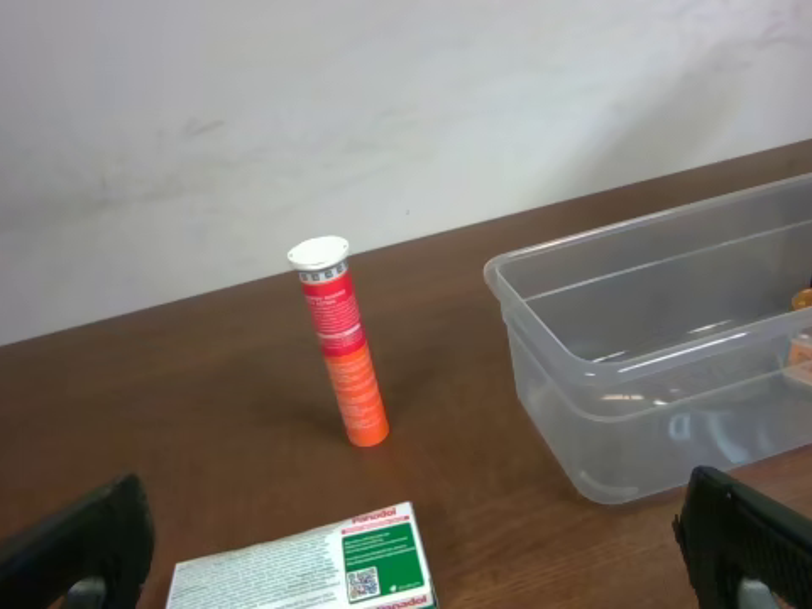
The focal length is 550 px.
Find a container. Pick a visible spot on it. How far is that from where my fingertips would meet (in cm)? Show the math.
Where the fingertips would meet: pixel (415, 500), depth ≈ 9.5 cm
Container: pixel (650, 320), depth ≈ 38.4 cm
Ahead = object depth - fingertip depth = 38.4 - 9.5 = 28.9 cm
Right of the fingertips ≈ 16.1 cm
Down from the fingertips ≈ -2.3 cm
Total distance = √(ahead² + right² + down²) = √(28.9² + 16.1² + (-2.3)²) = 33.2 cm
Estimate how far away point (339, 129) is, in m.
0.580
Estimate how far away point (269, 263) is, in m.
0.628
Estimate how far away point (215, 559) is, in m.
0.265
